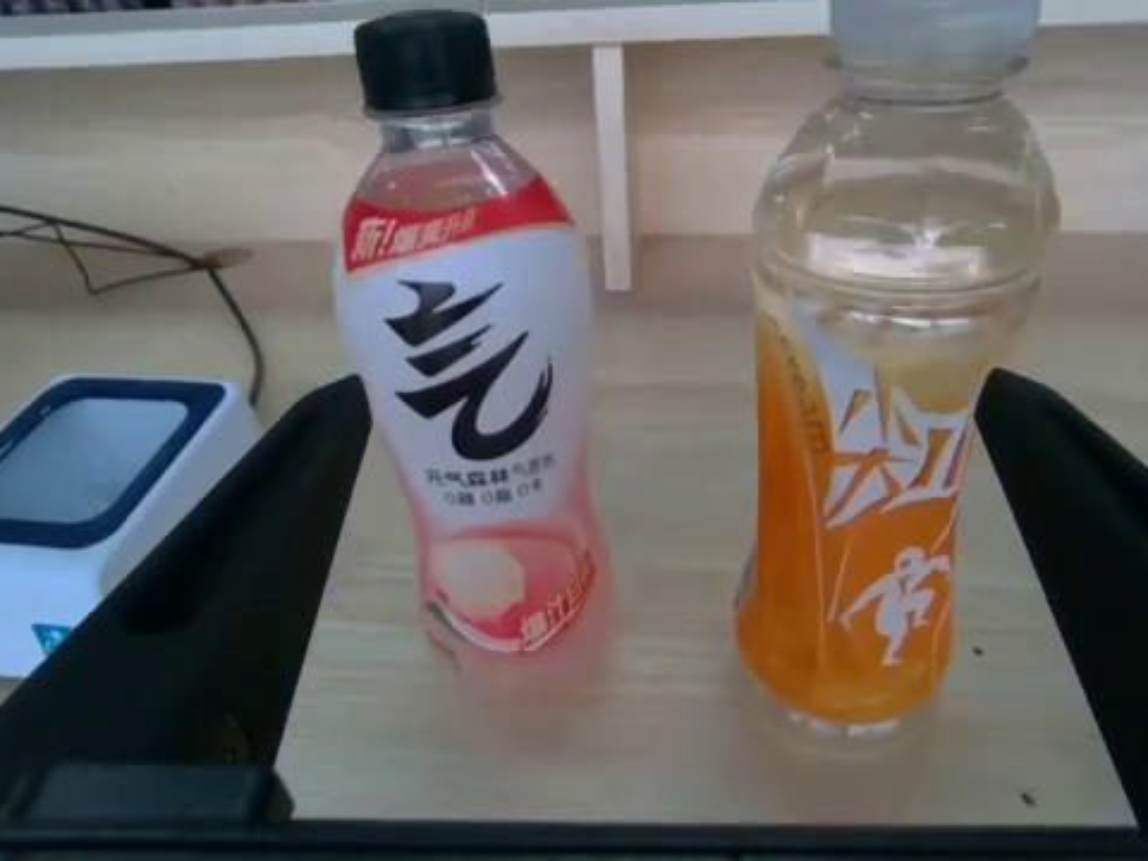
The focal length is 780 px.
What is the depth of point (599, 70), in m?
0.458
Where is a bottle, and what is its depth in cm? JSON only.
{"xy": [462, 252], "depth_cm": 17.0}
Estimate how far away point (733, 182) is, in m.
0.560
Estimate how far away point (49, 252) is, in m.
0.649
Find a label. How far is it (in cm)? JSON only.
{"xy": [845, 620], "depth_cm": 21.4}
